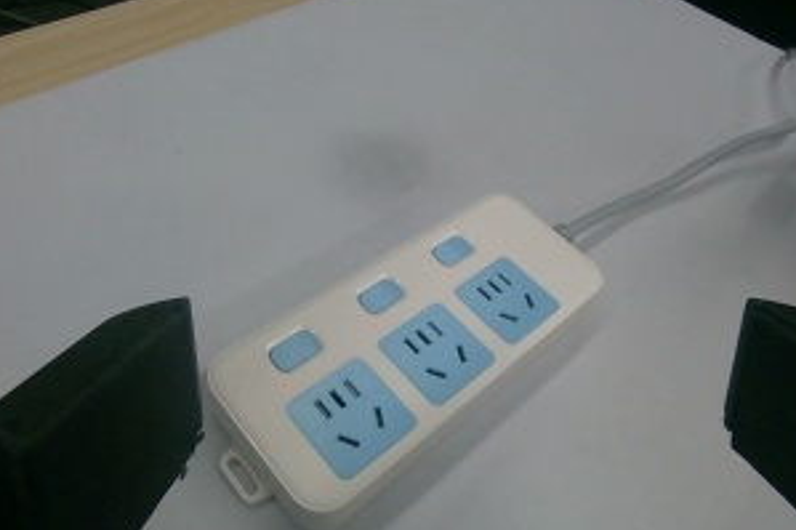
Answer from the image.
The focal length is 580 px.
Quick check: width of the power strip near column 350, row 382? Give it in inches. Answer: 2.7 in
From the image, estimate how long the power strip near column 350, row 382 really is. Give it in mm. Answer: 176 mm
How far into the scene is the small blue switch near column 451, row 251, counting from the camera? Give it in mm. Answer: 255 mm
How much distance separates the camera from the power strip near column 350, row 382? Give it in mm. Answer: 209 mm
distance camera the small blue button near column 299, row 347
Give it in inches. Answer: 8.5 in
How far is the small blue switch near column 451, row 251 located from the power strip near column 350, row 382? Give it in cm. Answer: 7.8 cm
